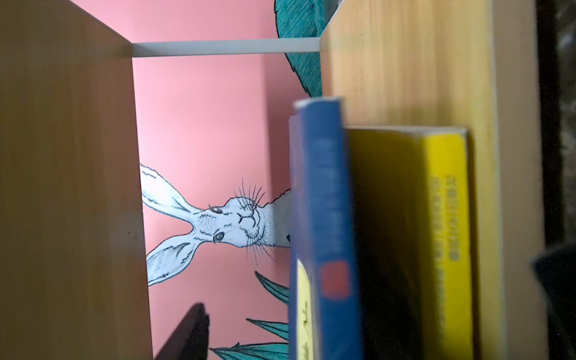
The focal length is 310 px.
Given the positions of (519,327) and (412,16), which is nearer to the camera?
(519,327)

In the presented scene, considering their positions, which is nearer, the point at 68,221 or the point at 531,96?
the point at 531,96

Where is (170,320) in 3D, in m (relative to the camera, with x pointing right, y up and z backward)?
(-0.164, -0.180, -0.451)

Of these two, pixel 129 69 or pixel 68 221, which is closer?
pixel 68 221

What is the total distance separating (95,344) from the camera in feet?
0.63

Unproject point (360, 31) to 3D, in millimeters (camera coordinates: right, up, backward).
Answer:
(38, 75, -160)

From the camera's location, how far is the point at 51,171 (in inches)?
5.88

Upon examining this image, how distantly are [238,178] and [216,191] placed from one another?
0.03m

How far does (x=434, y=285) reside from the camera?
8.5 cm

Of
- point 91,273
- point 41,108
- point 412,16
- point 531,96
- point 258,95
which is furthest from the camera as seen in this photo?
point 258,95

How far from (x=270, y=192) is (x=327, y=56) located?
0.759 feet

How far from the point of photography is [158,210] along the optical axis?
43.2 centimetres

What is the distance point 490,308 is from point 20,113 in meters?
0.18

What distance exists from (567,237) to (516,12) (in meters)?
0.07

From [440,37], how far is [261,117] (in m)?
0.34

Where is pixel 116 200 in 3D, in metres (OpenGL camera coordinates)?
(-0.121, -0.012, -0.217)

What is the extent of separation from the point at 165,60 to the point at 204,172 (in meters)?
0.15

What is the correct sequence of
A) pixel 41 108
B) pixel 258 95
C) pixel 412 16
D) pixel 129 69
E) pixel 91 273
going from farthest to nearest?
pixel 258 95 > pixel 129 69 > pixel 91 273 > pixel 41 108 > pixel 412 16

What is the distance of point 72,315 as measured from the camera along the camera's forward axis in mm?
168

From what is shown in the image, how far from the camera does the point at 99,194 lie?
0.642 feet

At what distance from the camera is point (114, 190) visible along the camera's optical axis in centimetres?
21.5

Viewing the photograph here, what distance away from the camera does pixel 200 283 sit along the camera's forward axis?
44.7cm

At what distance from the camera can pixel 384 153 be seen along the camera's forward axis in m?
0.10
